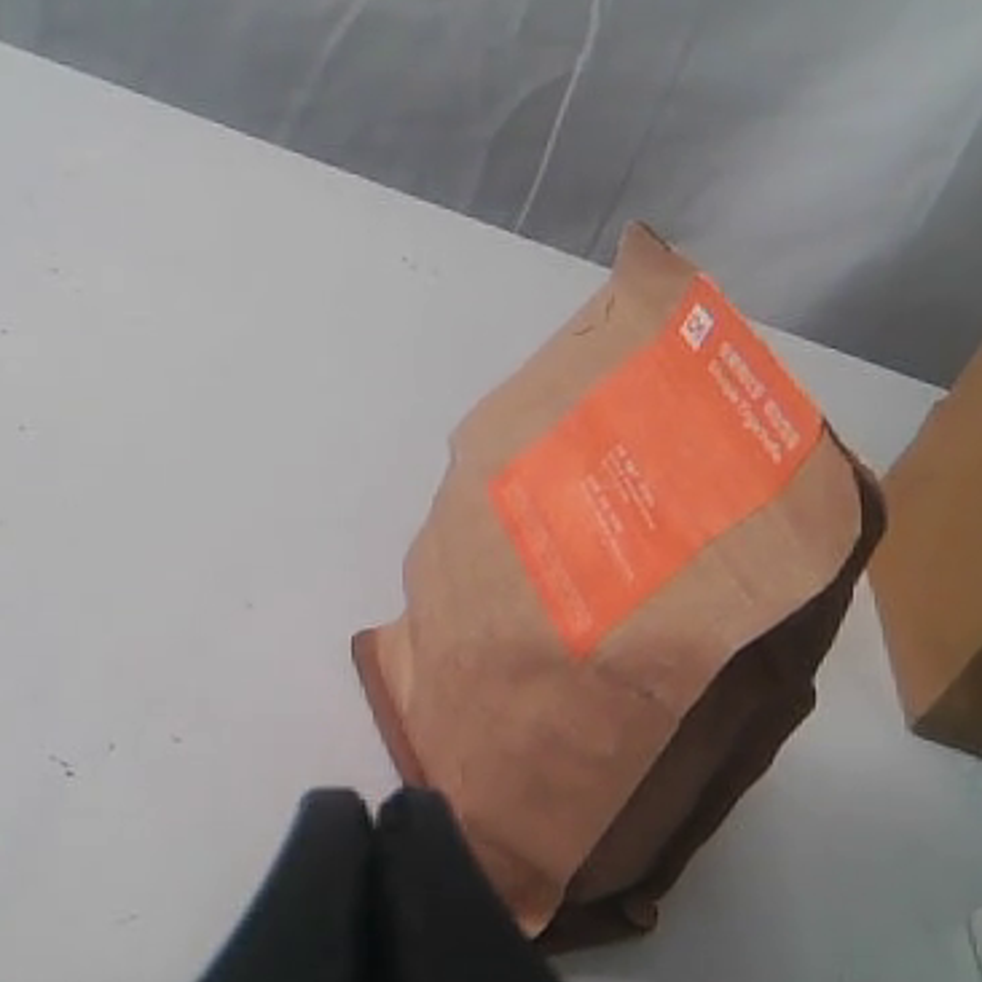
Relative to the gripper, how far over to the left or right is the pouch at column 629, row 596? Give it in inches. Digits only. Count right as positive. +2.6
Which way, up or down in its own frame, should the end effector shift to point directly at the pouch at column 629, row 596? down
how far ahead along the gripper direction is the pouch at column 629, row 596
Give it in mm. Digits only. 203
